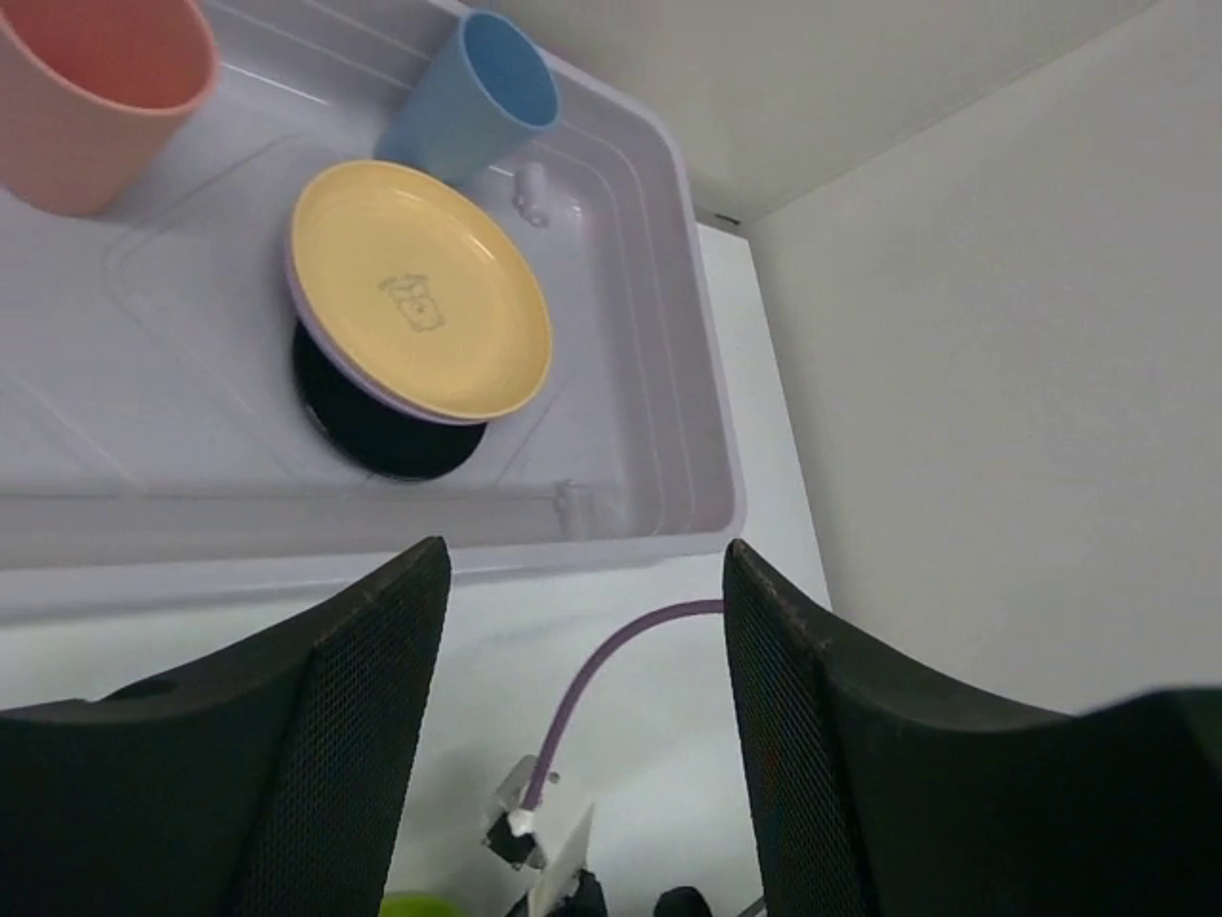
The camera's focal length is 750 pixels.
Please state which is bigger in real life, the pale orange plate located at (417, 291) or the blue cup.

the pale orange plate

In the picture, does the path from the black plate located at (392, 444) to the pale orange plate located at (417, 291) go down or up?

up

Is the blue cup located up or down from the pale orange plate located at (417, 291), as seen in the picture?

up

The camera is staying still. Which way should the pale orange plate located at (417, 291) move so it's centred from side to side in the photo?

right

